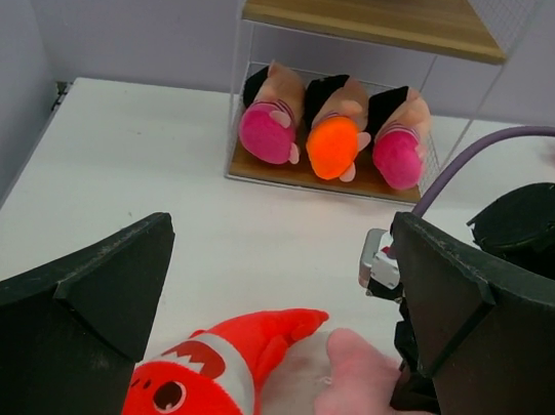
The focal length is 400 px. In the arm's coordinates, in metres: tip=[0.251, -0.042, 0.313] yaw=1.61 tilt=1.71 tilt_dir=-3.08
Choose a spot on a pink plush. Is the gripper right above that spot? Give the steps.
Pink plush: pixel (364, 374)
Going straight down, the gripper lands: below the picture
Offset right in the picture ≈ 0.102 m
Offset up in the picture ≈ 0.036 m
Picture right, in the arm's axes = (cos(yaw), sin(yaw)) = (cos(1.61), sin(1.61)) = (-0.039, 0.999)
Picture up, in the arm's axes = (-sin(yaw), cos(yaw)) = (-0.999, -0.039)
Move = offset right × picture right + offset up × picture up = 0.102 × (-0.039, 0.999) + 0.036 × (-0.999, -0.039) = (-0.040, 0.100) m
New position = tip + move = (0.251, -0.042) + (-0.040, 0.100) = (0.211, 0.058) m
Length of the move = √((-0.040)² + 0.100²) = 0.108 m
Lined up (within 0.02 m)? 0.108 ≥ 0.02, so no
